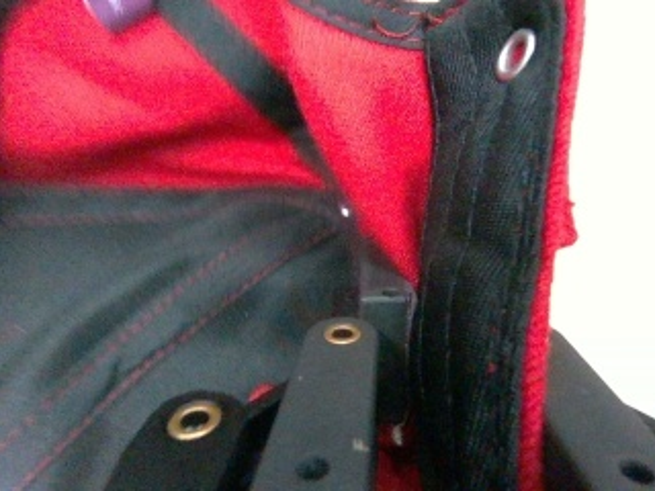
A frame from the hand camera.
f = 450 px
depth to the spot at pixel (x=121, y=111) = 13.2 centimetres
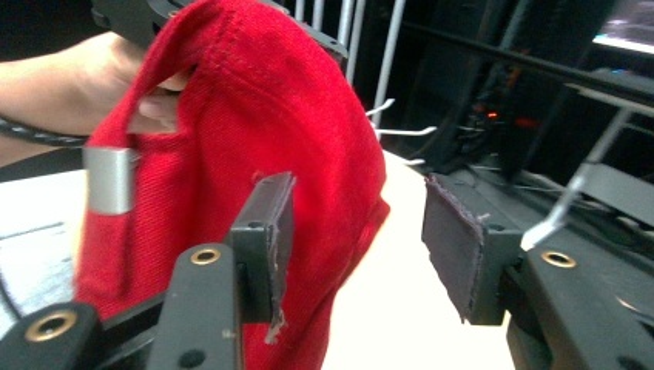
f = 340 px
depth to the spot at pixel (x=497, y=335) = 40.8 centimetres
